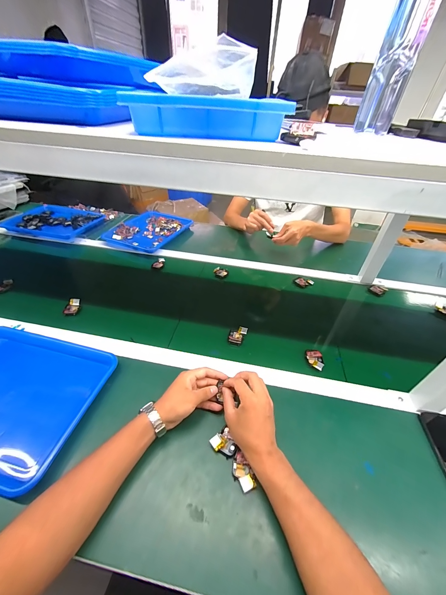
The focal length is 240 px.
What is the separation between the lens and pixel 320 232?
871mm

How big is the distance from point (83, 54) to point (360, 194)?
456mm

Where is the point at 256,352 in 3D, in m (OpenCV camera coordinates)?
(0.079, 0.131, 0.573)

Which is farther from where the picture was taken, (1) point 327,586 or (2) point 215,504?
(2) point 215,504

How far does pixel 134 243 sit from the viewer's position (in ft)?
2.881

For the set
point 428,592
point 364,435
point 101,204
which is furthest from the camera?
point 101,204

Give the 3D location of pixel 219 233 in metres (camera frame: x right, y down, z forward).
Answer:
(-0.016, -0.274, 1.028)

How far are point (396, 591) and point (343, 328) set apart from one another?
699mm

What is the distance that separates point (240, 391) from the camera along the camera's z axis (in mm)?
397

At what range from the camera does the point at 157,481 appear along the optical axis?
1.215 ft

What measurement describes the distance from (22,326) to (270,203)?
38.64 inches

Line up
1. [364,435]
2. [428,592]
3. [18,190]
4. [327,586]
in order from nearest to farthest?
[327,586]
[428,592]
[364,435]
[18,190]

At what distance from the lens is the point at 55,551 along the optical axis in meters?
0.281

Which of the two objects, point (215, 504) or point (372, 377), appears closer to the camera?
point (215, 504)

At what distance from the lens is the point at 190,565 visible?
307mm

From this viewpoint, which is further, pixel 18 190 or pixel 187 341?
pixel 18 190

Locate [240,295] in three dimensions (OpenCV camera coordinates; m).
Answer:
(0.065, -0.006, 0.889)

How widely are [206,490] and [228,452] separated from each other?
6.0 centimetres

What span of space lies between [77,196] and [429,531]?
177.9cm

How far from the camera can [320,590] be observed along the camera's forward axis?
0.264 m

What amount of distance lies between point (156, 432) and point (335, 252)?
3.021 ft

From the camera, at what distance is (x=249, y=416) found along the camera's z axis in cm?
37.0

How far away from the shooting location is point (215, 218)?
2335 millimetres
